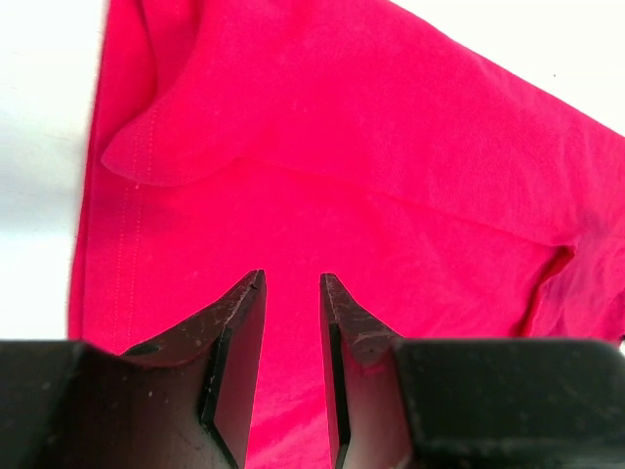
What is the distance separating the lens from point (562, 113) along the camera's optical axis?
302mm

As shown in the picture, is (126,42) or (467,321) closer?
(126,42)

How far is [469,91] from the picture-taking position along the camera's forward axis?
0.24m

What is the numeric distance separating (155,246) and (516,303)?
0.34m

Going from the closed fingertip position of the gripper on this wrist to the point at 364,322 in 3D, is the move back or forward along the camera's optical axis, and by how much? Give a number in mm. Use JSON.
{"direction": "back", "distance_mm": 57}

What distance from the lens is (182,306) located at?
0.681 ft

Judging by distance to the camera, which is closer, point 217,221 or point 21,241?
point 21,241

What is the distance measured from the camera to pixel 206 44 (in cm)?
14.2

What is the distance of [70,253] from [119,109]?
0.226ft

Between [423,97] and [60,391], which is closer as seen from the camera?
[60,391]

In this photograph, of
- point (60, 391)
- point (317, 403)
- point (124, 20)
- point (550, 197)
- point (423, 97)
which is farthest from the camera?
point (550, 197)

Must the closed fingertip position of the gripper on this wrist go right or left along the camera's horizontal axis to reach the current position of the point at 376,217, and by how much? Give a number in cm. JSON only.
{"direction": "right", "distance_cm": 5.1}

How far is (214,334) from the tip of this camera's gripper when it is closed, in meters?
0.07

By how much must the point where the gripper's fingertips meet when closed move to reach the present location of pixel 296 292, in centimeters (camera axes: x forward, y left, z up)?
(9.1, 0.0, -1.7)

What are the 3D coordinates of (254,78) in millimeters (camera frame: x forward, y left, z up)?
(156, 21, 65)

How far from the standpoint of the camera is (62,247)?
0.17m

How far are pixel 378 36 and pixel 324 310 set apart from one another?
0.491 feet

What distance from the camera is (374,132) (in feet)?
0.73

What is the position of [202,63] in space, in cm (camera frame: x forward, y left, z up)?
(14.3, 3.8, 6.5)

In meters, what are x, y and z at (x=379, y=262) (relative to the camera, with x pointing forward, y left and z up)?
(0.263, -0.051, -0.016)

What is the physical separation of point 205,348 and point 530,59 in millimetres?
313

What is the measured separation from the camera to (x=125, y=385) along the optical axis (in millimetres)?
43

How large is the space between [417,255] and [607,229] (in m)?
0.28

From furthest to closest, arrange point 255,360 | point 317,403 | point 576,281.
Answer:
point 576,281
point 317,403
point 255,360

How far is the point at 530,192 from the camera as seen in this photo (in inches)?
12.67

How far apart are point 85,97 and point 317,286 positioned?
0.16 meters

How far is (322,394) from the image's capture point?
281mm
